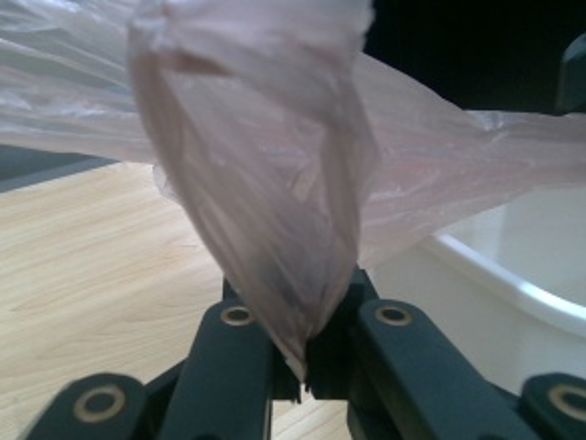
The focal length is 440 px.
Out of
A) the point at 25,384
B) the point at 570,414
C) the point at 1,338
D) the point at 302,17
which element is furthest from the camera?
the point at 1,338

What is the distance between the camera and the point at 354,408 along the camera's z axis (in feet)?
0.255

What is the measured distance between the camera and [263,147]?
0.082 meters

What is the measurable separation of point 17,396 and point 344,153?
0.281 metres

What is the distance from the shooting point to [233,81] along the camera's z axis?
0.256 ft

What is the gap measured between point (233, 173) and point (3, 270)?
358 millimetres

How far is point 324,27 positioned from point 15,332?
0.321 m

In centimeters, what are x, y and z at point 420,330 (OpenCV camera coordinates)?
(2.0, 1.8, 7.3)

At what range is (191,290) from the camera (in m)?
0.347

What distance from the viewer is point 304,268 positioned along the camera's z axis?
0.083 m

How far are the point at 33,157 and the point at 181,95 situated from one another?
1861mm

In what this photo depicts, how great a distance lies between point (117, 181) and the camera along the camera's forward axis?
46.6 cm

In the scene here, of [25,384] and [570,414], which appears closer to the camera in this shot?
[570,414]

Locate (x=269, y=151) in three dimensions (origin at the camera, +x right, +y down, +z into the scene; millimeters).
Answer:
(-5, -13, 82)

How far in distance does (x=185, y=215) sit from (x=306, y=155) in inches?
14.12

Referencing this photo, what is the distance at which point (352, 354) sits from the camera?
0.081 meters

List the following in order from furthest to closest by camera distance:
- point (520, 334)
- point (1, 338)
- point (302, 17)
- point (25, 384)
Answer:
point (1, 338) > point (25, 384) > point (520, 334) > point (302, 17)

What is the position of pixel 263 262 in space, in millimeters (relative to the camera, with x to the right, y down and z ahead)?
(-6, 8, 81)

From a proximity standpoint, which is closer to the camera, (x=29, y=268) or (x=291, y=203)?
(x=291, y=203)

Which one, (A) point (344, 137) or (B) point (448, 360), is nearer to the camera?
(B) point (448, 360)

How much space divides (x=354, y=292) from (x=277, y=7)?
0.180ft

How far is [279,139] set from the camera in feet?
0.269

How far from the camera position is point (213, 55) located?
2.93 inches
